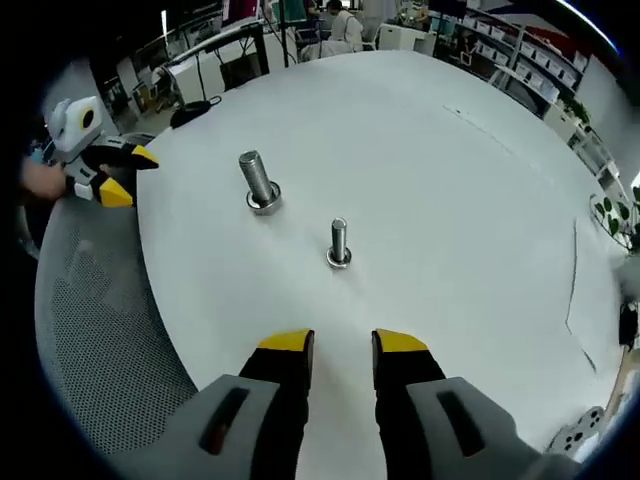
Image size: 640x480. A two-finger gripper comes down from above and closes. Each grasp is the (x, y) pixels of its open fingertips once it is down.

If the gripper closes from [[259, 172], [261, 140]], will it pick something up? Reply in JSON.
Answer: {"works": false, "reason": "finger_hits_object"}

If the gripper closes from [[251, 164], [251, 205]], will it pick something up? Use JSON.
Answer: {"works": true}

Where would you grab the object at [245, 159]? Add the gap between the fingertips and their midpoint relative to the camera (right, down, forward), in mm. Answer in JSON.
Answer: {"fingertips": [[238, 191], [278, 172]], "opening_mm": 42, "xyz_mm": [-70, -53, 185]}

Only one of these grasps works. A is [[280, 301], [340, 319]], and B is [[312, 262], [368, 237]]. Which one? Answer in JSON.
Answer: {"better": "B", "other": "misses"}

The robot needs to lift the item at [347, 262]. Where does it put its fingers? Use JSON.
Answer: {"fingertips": [[319, 269], [356, 223]]}

